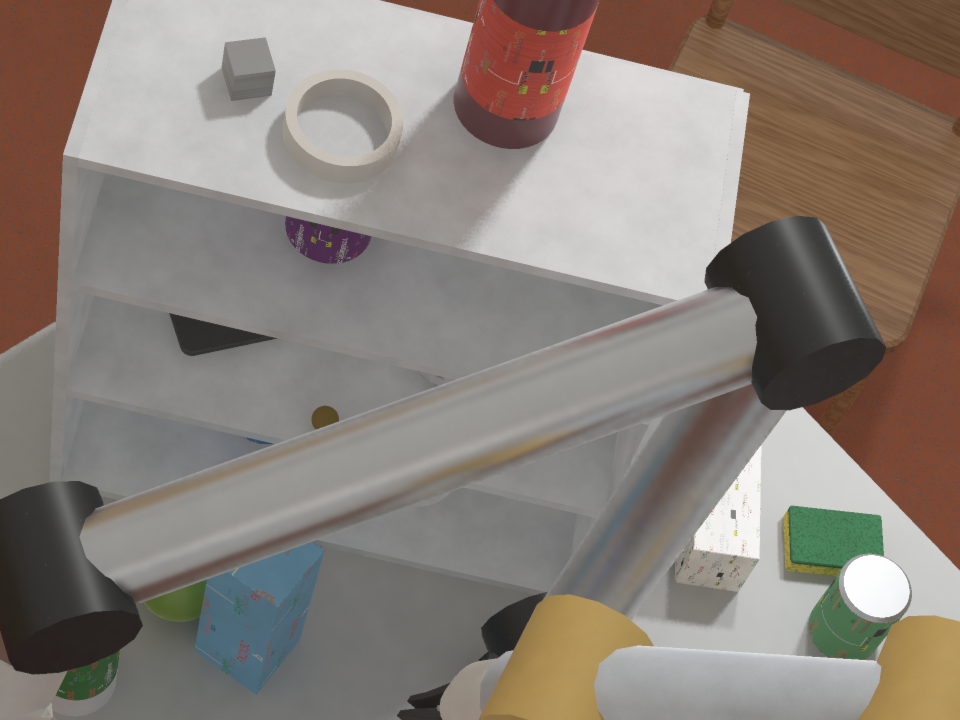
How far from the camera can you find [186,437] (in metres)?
2.351

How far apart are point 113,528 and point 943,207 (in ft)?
6.120

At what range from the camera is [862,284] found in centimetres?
315.5

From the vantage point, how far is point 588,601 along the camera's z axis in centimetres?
161.1

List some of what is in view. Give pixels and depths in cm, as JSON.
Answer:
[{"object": "box", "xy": [257, 614], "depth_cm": 210.3}, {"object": "block", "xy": [248, 69], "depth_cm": 186.1}]

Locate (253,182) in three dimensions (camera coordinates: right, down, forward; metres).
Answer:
(-0.178, -0.139, 1.849)

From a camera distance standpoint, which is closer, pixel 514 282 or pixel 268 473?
pixel 268 473

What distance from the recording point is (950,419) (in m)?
3.627

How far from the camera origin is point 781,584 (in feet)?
7.873

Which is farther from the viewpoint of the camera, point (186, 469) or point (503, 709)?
point (186, 469)

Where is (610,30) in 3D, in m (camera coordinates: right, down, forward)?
(0.216, -0.545, 3.896)

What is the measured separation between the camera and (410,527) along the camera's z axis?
7.693 feet

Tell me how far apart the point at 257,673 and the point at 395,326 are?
0.391 metres

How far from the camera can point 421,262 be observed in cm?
206.1

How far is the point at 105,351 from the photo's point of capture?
7.129 feet

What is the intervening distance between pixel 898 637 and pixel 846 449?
205.2 centimetres

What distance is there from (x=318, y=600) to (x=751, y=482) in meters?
0.449

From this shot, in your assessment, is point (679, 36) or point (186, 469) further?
point (679, 36)
